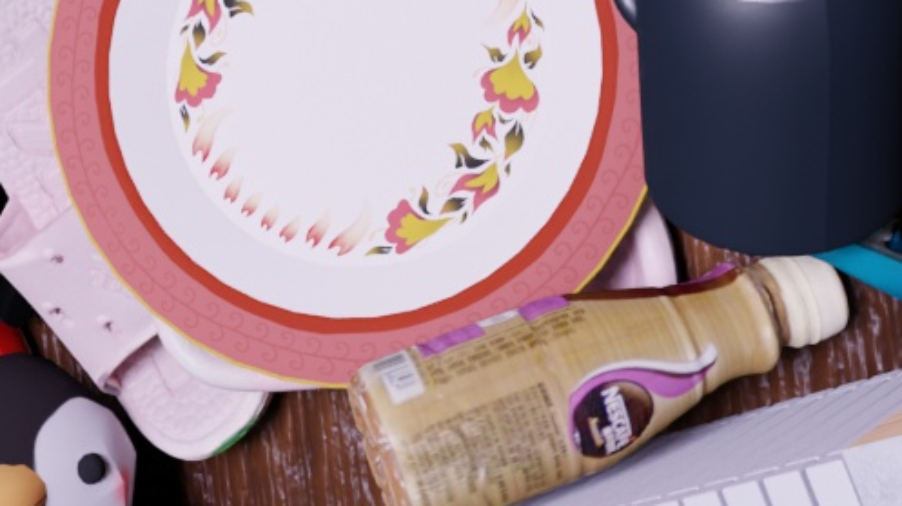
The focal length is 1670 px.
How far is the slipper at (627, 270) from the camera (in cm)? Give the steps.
Opposite edges: (181, 369), (674, 253)
Real span parallel to the image plane ~ 19.5 cm
Apparent span = sqrt((674 - 181)**2 + (369 - 253)**2) = 506 px
Depth = focal length * real span / apparent span = 1670 * 19.5 / 506 = 64.4 cm
